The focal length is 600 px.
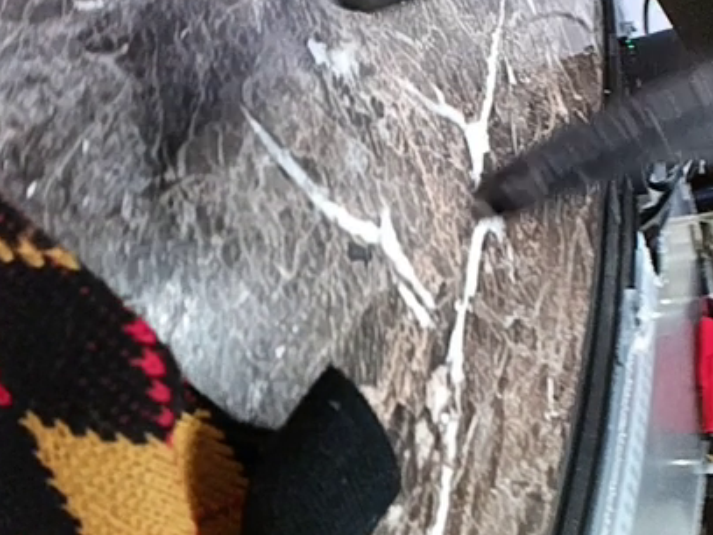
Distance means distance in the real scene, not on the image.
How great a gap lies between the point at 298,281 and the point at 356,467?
0.04 meters

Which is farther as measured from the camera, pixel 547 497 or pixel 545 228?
pixel 545 228

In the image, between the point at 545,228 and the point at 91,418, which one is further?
the point at 545,228

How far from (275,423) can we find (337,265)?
3.6cm

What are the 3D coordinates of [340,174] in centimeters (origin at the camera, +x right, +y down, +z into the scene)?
(-0.3, -2.0, 13.1)

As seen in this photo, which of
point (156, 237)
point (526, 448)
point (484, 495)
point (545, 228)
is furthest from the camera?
point (545, 228)

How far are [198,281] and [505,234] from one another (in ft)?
0.41

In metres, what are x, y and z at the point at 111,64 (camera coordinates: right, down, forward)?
(-0.039, -0.034, 0.088)

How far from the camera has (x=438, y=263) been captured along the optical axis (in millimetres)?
159

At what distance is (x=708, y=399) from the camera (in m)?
0.56

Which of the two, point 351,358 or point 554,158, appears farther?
point 351,358

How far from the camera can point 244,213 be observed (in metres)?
0.11

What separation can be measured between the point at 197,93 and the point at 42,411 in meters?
0.06

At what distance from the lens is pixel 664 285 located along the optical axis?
0.44 meters

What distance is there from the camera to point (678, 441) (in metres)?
0.44

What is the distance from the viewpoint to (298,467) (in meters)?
0.08

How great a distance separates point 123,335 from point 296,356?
49mm

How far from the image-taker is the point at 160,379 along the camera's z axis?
6.9cm

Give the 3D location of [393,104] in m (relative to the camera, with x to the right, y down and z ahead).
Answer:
(0.010, -0.042, 0.153)

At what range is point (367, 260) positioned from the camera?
0.13 meters

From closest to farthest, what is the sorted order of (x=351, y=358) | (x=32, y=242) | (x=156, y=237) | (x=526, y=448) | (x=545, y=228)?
(x=32, y=242)
(x=156, y=237)
(x=351, y=358)
(x=526, y=448)
(x=545, y=228)

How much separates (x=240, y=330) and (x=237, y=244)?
0.050ft

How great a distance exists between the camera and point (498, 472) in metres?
0.17
